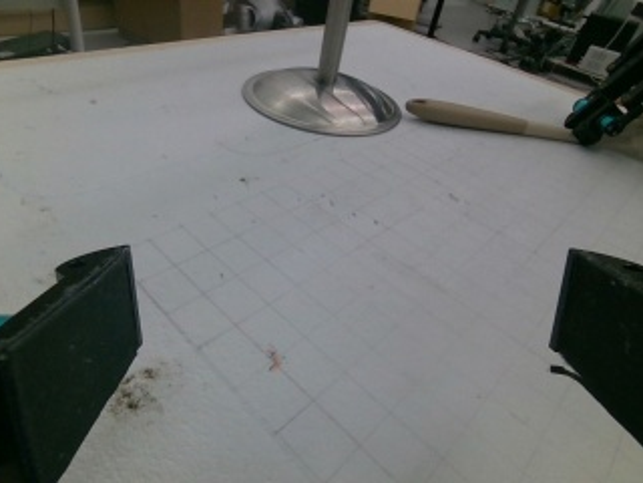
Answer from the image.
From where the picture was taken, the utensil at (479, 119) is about 41.3 centimetres away.
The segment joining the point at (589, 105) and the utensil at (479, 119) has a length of 10.9 centimetres.
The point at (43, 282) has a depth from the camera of 19.1 centimetres.
